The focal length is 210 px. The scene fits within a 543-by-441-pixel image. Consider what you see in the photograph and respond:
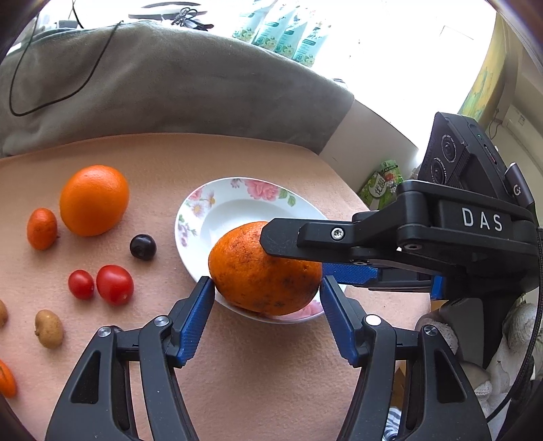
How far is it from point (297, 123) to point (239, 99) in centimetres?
14.7

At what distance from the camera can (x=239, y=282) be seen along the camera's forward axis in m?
0.106

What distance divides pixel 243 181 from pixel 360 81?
1591 mm

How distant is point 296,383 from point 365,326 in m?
0.112

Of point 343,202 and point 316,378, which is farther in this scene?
point 343,202

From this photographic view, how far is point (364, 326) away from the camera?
0.070 m

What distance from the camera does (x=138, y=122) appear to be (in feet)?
0.778

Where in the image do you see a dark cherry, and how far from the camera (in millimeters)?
(143,246), 155 millimeters

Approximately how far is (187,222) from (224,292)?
0.092 metres

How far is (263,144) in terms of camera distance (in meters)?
0.391

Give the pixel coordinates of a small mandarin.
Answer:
(41, 227)

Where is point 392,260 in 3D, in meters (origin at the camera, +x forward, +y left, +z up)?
(0.066, -0.046, -0.013)

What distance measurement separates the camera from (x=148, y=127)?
0.255 m

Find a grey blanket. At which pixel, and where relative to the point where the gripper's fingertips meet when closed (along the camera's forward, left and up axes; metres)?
[176, 85], offset (0.096, 0.128, 0.233)

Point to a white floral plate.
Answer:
[217, 206]

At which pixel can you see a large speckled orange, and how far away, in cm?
[261, 274], 10.4 cm

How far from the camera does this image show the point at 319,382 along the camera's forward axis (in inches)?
5.49

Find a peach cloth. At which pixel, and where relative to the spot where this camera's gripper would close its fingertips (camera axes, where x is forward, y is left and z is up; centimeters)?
[163,160], offset (12.9, 14.8, 12.7)

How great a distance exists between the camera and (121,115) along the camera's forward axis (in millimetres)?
209

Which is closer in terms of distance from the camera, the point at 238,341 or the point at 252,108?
the point at 238,341

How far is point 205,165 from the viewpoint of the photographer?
0.289 meters

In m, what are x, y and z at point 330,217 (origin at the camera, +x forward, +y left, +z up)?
(0.317, -0.098, 0.013)

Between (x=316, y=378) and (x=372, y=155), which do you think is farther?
(x=372, y=155)
